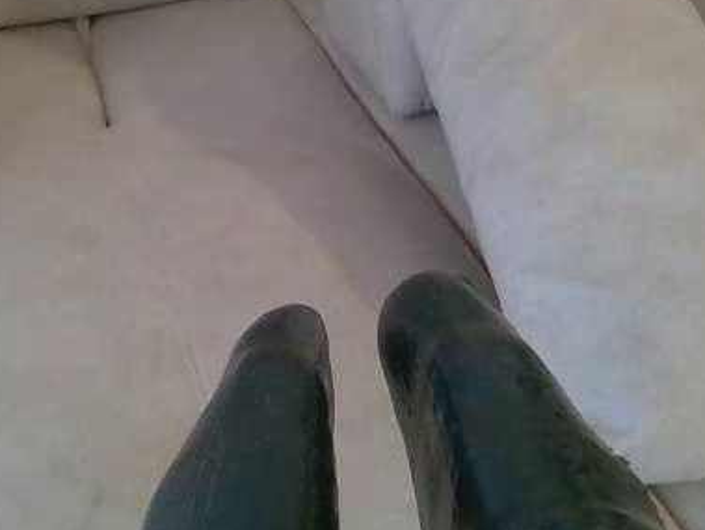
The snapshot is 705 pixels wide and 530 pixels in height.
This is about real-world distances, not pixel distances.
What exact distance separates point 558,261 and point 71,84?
2.068 feet

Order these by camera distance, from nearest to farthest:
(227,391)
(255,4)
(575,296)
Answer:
(227,391) < (575,296) < (255,4)

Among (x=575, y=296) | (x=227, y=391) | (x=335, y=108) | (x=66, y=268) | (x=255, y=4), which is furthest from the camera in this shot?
(x=255, y=4)

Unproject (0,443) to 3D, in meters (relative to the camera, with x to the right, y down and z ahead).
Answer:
(-0.251, 0.128, 0.521)

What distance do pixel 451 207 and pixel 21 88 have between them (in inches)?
20.86

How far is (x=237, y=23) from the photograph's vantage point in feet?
3.25

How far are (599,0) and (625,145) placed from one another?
0.15 metres

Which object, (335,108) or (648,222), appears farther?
(335,108)

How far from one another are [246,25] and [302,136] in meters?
0.26

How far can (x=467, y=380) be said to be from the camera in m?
0.07

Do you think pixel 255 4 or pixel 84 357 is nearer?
pixel 84 357

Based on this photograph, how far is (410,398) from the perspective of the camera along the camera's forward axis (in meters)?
0.09

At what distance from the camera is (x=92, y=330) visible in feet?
1.96

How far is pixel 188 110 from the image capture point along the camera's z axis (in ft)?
2.80

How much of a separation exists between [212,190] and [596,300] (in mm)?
383

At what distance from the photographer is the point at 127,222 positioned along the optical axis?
0.70 m

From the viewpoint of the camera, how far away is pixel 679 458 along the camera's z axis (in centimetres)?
49.3

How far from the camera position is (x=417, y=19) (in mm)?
681

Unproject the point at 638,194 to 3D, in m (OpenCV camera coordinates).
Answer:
(0.202, -0.050, 0.552)

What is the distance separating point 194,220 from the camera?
0.70 meters

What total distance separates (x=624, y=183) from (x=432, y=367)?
0.52 meters

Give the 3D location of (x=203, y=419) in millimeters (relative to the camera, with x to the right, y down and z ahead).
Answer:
(-15, 15, 75)

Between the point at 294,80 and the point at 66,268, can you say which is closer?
the point at 66,268
